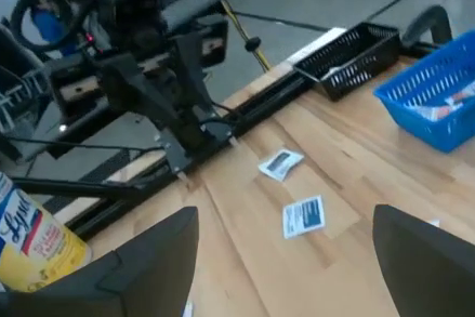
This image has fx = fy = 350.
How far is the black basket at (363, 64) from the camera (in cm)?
57.1
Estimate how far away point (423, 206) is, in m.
0.346
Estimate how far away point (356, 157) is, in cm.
44.6
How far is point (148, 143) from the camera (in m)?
0.791
